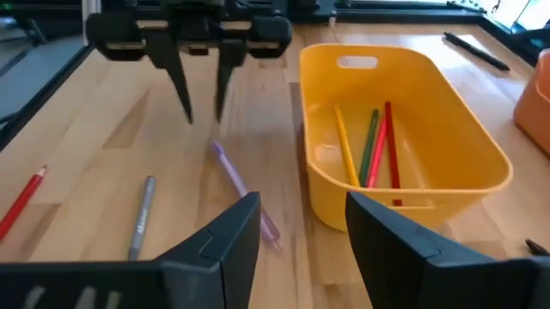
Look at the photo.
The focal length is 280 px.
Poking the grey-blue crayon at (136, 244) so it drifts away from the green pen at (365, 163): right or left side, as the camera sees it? right
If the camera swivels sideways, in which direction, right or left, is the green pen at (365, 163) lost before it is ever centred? left
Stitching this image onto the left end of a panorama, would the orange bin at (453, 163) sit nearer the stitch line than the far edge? yes
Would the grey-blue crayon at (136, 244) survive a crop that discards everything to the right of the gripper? yes
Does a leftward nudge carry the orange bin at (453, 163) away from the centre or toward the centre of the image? toward the centre
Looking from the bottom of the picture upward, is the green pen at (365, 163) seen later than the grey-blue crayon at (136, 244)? yes
